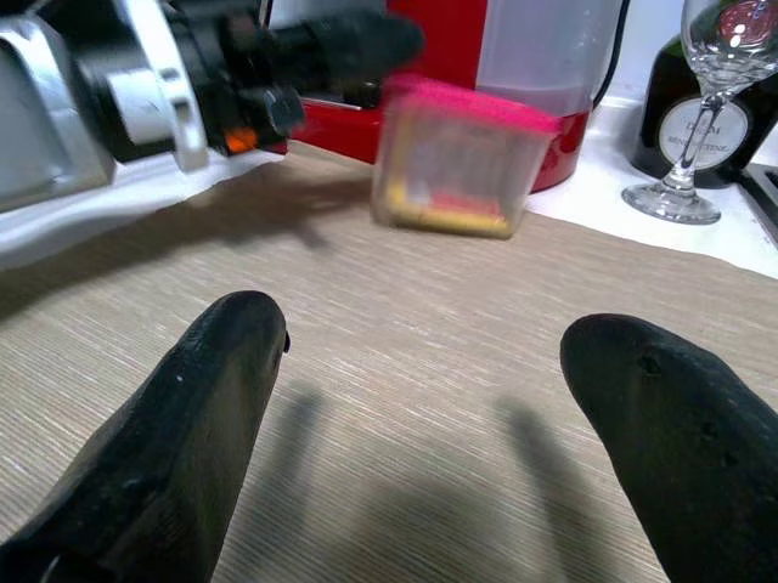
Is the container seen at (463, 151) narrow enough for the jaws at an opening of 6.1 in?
Yes.

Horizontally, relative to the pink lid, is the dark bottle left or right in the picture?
right

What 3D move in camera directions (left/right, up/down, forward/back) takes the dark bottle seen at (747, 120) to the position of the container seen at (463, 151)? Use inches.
8.7 left / 1.9 down / 3.9 back

